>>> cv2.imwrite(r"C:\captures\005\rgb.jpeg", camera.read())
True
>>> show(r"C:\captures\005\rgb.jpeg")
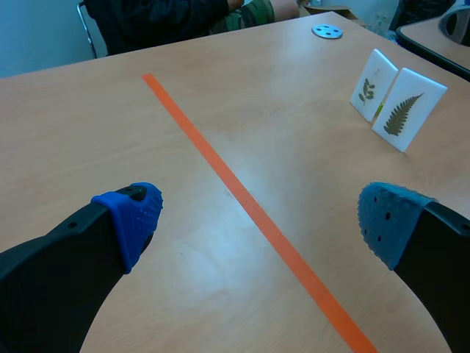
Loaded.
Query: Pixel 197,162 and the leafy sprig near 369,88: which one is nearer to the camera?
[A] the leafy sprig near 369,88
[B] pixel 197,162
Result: [B]
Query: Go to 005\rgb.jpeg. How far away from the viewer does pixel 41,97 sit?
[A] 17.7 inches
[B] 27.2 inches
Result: [A]
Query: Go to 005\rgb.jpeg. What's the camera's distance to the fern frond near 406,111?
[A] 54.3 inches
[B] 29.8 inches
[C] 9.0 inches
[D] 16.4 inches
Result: [D]
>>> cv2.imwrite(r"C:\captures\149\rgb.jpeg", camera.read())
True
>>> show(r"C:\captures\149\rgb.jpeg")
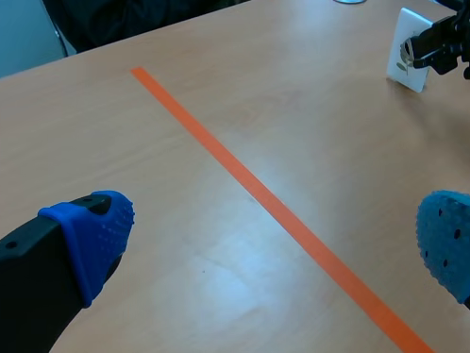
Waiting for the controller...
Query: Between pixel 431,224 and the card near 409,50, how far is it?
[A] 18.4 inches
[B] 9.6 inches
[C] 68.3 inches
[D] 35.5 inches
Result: [A]
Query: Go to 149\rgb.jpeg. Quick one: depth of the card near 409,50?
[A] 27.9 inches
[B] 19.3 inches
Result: [B]
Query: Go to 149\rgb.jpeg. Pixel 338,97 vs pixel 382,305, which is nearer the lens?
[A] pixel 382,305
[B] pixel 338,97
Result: [A]
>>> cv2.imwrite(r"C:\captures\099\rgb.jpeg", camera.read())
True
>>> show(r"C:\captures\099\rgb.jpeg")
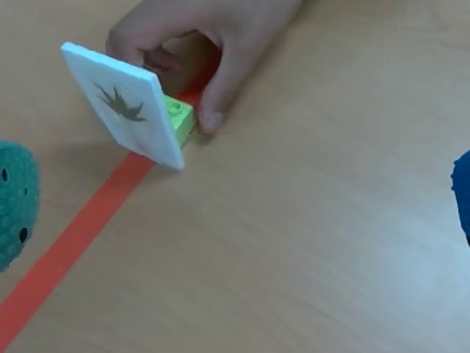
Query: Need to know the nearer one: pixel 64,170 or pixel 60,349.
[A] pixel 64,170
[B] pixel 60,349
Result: [B]
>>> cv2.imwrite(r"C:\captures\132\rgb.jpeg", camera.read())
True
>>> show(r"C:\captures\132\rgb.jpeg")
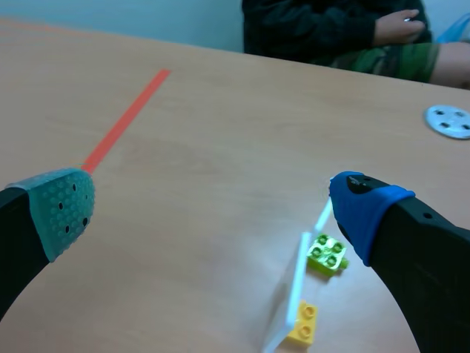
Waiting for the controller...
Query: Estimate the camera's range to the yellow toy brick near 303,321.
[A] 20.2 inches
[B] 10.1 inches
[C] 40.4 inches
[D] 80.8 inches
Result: [B]
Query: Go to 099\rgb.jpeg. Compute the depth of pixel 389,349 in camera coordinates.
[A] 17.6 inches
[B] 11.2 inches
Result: [B]
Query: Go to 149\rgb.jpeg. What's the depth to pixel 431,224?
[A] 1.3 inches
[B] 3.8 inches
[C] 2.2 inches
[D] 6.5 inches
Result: [B]
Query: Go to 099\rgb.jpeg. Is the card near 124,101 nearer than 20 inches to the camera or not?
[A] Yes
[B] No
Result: [A]
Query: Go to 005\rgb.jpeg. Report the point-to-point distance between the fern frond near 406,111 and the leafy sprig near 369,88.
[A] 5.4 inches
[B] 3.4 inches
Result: [B]
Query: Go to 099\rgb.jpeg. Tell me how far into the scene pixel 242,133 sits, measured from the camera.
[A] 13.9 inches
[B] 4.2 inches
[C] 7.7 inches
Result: [A]
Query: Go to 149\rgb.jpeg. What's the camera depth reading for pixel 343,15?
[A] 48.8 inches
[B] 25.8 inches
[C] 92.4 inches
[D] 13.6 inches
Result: [B]
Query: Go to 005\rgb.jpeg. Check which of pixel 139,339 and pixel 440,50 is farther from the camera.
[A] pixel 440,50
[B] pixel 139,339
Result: [A]
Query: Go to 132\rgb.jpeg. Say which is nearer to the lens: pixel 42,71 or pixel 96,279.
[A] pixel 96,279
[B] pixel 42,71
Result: [A]
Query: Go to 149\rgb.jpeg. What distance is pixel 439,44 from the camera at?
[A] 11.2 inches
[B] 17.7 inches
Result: [B]
